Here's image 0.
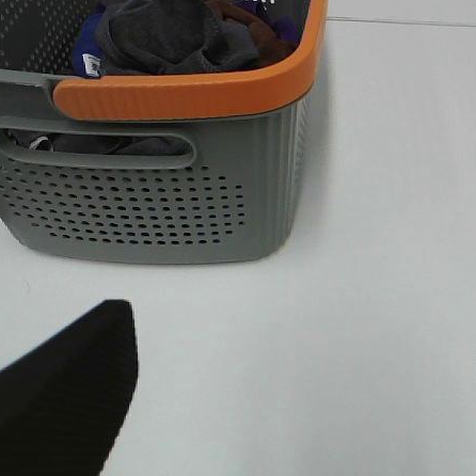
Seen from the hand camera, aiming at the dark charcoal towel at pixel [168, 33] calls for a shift up.
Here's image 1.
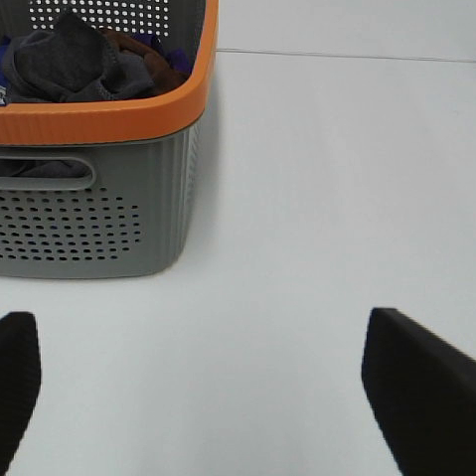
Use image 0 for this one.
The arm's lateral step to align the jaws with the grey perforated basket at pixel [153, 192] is 10.2 cm left.
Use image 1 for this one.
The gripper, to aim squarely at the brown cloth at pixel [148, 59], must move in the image up.
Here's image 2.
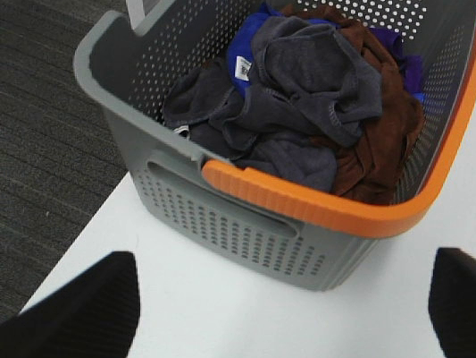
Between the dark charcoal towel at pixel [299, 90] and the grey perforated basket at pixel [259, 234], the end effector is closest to the grey perforated basket.
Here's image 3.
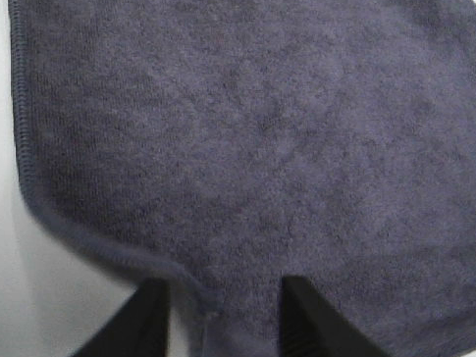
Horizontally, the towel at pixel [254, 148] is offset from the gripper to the right.
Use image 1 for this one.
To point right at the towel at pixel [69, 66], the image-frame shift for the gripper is up.
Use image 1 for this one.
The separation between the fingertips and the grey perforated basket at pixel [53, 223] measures 26.8 cm.
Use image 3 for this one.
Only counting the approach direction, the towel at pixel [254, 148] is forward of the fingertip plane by 12.8 cm.
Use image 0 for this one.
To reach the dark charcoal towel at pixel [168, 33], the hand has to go left.
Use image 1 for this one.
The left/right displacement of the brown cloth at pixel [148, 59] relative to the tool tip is 4.9 cm left.
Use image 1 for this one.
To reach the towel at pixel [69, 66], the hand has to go left.
